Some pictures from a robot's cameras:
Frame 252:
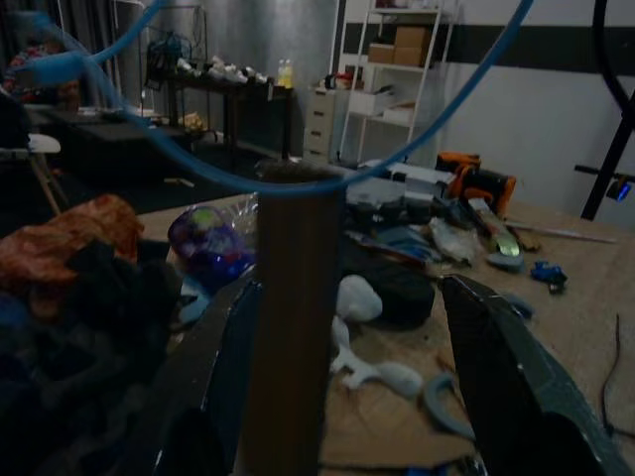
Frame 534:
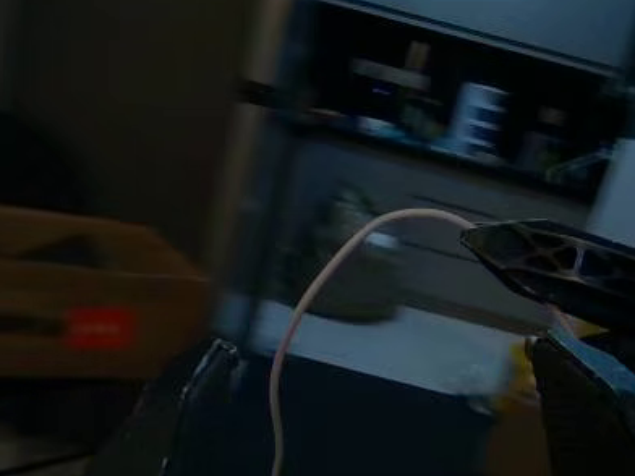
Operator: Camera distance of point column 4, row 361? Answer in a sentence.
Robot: The distance from the camera to point column 4, row 361 comes out to 95.0 centimeters.
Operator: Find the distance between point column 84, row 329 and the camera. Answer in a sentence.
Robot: Point column 84, row 329 is at a depth of 97.4 centimeters.
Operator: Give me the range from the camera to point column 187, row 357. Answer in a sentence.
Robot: Along the camera's viewing axis, point column 187, row 357 is 9.8 centimeters out.
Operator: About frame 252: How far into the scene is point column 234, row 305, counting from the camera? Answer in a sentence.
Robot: Point column 234, row 305 sits 8.9 centimeters from the camera.
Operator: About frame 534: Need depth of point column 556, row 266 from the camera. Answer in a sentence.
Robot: Point column 556, row 266 sits 22.3 centimeters from the camera.
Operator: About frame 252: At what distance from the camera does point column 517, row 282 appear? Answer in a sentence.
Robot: The camera sees point column 517, row 282 at a depth of 54.6 centimeters.
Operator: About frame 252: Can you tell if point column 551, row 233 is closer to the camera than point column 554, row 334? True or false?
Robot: False.
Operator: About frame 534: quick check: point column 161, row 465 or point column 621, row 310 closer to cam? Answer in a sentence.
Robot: Between point column 161, row 465 and point column 621, row 310, the lens is nearest to point column 161, row 465.
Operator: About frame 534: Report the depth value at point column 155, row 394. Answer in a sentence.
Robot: From where the picture was taken, point column 155, row 394 is about 8.9 centimeters away.
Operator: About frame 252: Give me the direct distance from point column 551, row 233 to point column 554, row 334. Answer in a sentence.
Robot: distance from point column 551, row 233 to point column 554, row 334 is roughly 35.7 centimeters
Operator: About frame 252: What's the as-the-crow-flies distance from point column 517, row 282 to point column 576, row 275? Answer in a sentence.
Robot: A string stretched from point column 517, row 282 to point column 576, row 275 would measure 11.0 centimeters.
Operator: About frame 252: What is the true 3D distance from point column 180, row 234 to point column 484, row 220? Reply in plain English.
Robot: Straight-line distance, point column 180, row 234 to point column 484, row 220: 48.6 centimeters.
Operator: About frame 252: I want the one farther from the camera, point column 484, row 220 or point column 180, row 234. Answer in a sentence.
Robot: Checking point column 484, row 220 against point column 180, row 234, the farther from the camera turns out to be point column 484, row 220.
